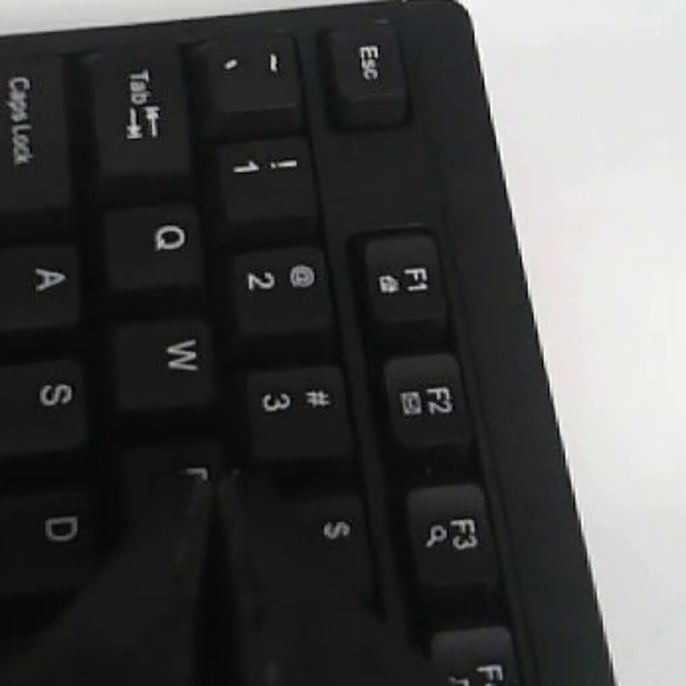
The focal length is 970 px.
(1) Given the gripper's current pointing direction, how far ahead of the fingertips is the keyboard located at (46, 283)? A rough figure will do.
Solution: 39 mm
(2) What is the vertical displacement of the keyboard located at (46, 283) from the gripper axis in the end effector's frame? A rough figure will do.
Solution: 28 mm up
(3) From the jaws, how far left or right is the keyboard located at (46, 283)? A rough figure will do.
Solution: 24 mm to the left
